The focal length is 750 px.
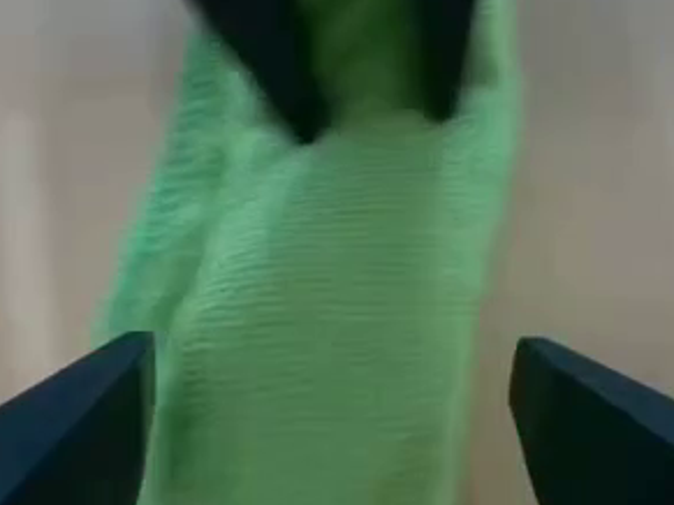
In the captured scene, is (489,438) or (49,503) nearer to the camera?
(49,503)

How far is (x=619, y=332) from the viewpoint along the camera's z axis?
0.465 ft

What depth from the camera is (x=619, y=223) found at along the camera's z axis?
144 millimetres

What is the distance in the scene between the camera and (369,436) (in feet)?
0.384

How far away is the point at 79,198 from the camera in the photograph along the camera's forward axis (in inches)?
6.68

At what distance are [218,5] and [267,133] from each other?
0.033m

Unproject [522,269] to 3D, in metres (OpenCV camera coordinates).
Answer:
(0.035, 0.003, 0.147)

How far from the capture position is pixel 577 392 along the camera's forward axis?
88mm

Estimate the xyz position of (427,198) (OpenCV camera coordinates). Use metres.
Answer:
(0.015, -0.009, 0.127)

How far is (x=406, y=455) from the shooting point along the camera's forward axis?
0.388ft

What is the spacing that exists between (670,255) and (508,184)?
3.1 centimetres

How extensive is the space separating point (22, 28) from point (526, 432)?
0.153m

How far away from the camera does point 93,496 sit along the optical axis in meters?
0.078

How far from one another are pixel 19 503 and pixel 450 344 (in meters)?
0.077

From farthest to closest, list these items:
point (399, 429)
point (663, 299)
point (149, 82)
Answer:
point (149, 82), point (663, 299), point (399, 429)

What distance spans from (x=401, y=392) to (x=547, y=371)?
0.030m

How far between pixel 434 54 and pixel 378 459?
2.60 inches

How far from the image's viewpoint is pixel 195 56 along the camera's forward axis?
0.157 m

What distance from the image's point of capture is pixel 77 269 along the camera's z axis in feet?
0.547

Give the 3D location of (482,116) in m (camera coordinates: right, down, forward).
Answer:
(0.026, -0.025, 0.141)

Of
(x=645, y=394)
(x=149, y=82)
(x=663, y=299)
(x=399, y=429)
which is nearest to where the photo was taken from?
(x=645, y=394)

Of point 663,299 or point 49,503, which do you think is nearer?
point 49,503
